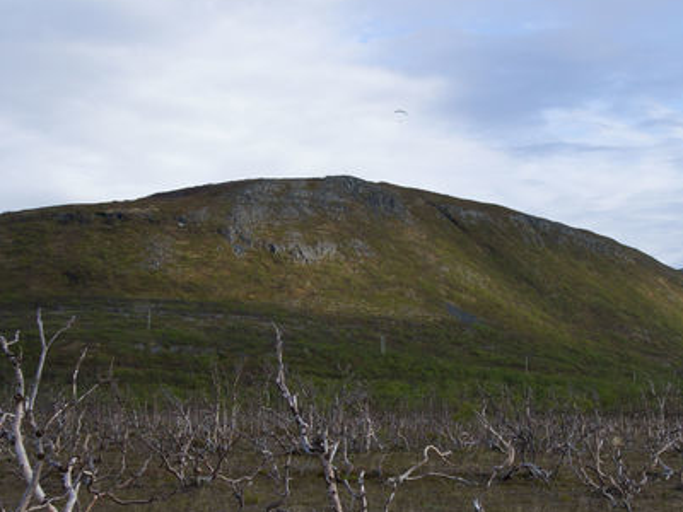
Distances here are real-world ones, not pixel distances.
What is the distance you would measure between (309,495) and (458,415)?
26.5 metres

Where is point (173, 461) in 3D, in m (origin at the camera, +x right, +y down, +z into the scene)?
(-5.36, 6.75, 24.55)

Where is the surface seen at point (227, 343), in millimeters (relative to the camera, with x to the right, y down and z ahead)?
(-10802, 8867, 74335)

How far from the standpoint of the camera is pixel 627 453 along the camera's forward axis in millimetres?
33654

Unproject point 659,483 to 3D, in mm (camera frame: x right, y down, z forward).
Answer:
(10722, 7709, 23199)

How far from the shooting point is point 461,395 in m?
63.1

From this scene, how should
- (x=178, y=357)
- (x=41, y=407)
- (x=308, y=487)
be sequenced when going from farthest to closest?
(x=178, y=357) → (x=41, y=407) → (x=308, y=487)

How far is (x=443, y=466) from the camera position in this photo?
2801 cm

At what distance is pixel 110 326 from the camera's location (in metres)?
74.9

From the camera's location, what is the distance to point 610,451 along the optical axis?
31.5 meters

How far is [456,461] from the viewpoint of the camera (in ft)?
99.7

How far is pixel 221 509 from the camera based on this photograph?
1842 cm

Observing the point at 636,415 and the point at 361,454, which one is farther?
the point at 636,415

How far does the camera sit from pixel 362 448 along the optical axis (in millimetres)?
34855

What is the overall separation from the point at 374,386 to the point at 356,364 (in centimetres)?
1196

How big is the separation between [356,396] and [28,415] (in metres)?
37.6

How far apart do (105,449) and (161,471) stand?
267 inches

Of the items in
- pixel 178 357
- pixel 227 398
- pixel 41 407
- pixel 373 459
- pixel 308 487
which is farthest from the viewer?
pixel 178 357

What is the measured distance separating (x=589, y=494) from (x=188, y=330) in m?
60.5

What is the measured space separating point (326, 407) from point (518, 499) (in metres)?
18.5

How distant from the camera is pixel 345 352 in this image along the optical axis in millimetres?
78394

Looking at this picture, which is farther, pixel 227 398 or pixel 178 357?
pixel 178 357
